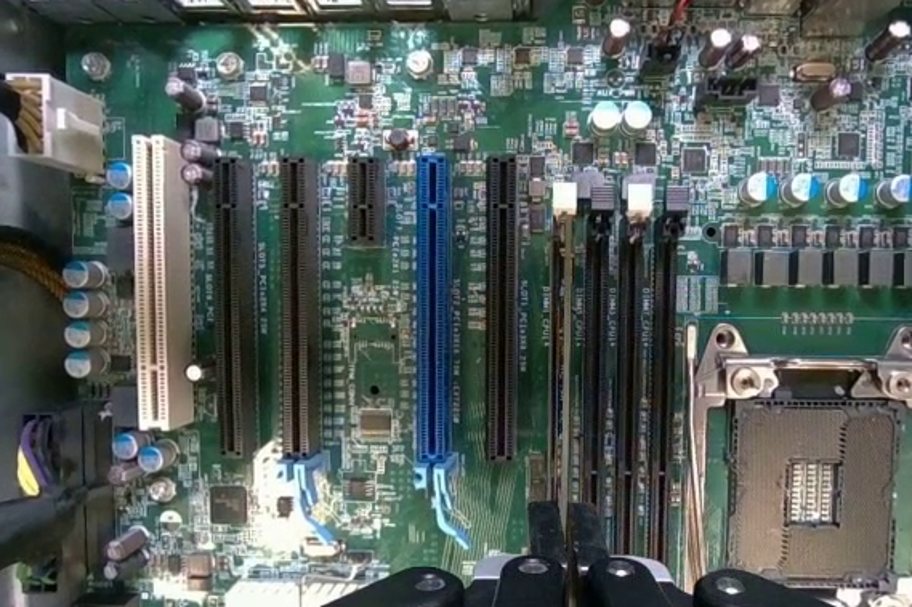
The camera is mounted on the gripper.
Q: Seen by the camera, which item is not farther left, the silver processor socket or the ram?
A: the silver processor socket
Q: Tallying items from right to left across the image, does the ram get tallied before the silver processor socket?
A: no
